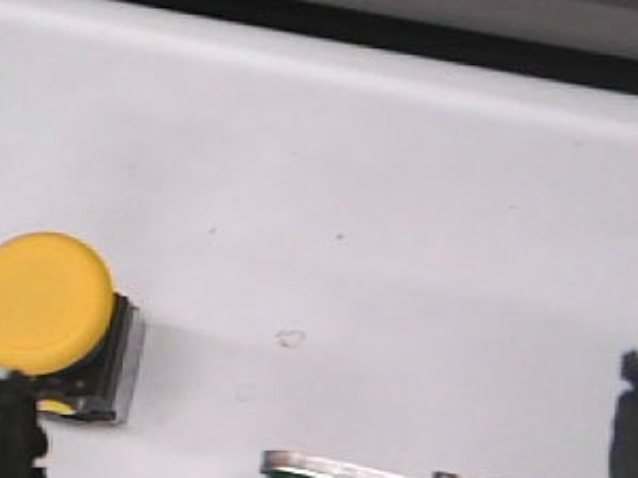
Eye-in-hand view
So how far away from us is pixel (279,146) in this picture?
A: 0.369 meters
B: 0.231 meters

A: 0.369 meters

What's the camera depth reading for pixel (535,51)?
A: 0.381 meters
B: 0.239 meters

A: 0.381 meters

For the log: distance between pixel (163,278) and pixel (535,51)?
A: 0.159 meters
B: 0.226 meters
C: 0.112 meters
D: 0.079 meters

A: 0.159 meters

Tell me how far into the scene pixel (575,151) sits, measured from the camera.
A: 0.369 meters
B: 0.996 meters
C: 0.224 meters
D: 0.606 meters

A: 0.369 meters

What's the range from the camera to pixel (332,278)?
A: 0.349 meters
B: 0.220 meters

A: 0.349 meters

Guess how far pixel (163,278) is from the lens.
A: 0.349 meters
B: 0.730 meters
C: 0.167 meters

A: 0.349 meters

